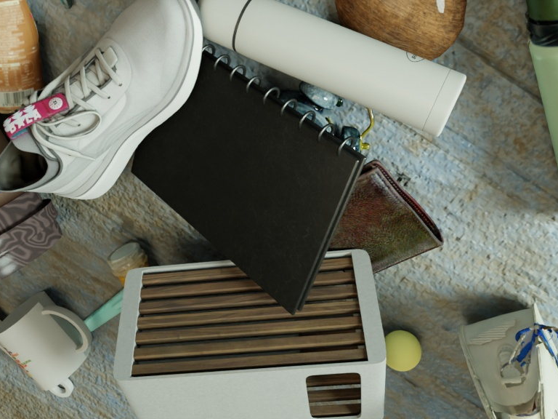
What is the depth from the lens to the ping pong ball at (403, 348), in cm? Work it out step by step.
Opposite edges: (403, 329), (403, 372)
Physical size across the view ≈ 4.3 cm
Apparent size = 372 - 329 = 43 px
Focal length ≈ 670 px
Distance = focal length · physical size / apparent size = 670 · 4.3 / 43 = 67.0 cm
